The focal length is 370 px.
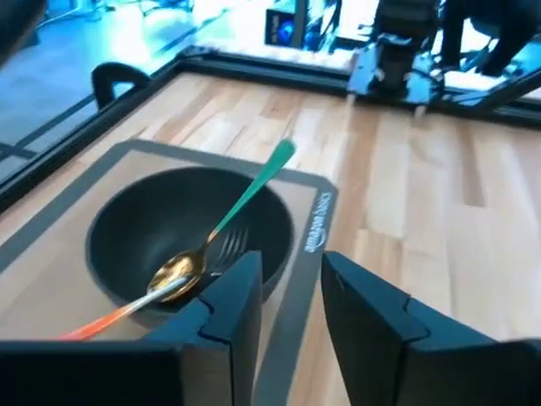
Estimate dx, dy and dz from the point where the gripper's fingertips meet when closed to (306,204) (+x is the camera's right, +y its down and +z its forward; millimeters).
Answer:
(32, -18, 295)

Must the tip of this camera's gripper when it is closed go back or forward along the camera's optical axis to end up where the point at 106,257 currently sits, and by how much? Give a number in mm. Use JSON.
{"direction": "forward", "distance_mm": 158}

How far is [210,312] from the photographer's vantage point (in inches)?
2.64

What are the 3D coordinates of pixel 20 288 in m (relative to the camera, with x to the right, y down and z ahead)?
(-0.217, 0.074, 0.308)

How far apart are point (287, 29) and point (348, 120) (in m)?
1.961

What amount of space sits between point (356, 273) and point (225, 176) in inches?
9.57

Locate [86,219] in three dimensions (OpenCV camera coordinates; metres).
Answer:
(-0.193, 0.017, 0.374)

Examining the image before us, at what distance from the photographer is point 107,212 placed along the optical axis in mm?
281

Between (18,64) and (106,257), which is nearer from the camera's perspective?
(106,257)

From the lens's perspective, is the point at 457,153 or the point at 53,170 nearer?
the point at 53,170

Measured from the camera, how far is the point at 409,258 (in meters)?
0.351

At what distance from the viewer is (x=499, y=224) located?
391 mm

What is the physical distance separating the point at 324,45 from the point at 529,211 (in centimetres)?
239.5

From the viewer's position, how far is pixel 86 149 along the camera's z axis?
1.540 feet

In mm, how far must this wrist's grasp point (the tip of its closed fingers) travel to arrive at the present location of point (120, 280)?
207

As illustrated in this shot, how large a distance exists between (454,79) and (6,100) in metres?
2.732

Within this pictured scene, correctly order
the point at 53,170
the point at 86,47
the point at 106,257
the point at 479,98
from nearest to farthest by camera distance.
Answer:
1. the point at 106,257
2. the point at 53,170
3. the point at 479,98
4. the point at 86,47

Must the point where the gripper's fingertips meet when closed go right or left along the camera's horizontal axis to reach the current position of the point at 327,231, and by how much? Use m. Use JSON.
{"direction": "right", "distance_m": 0.051}

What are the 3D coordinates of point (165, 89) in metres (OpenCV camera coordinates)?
(-0.177, -0.190, 0.609)

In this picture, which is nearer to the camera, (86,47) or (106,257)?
(106,257)

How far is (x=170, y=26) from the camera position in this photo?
354.6 centimetres

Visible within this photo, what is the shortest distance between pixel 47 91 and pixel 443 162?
2.760 meters

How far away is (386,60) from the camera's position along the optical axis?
0.555 m

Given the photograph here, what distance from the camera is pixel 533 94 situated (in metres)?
0.597

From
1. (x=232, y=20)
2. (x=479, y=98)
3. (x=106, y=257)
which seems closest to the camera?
(x=106, y=257)

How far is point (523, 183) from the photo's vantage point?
0.447 metres

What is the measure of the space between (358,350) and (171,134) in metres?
0.470
